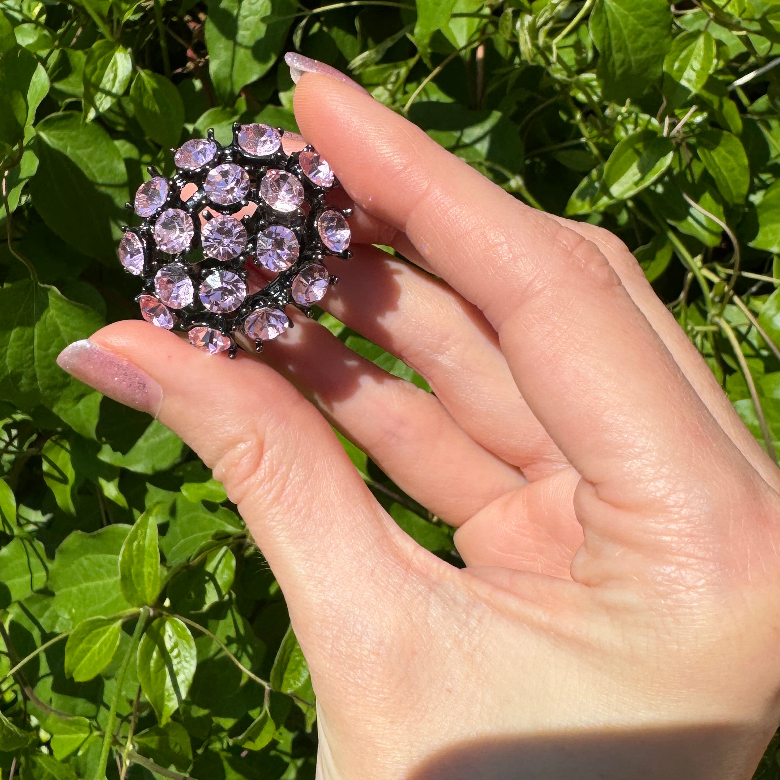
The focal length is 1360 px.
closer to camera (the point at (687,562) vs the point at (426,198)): The point at (687,562)
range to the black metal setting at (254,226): 203 millimeters
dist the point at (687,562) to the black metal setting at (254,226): 78 millimeters
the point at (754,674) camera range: 180 millimeters
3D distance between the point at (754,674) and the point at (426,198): 82 millimeters
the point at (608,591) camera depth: 186 millimeters
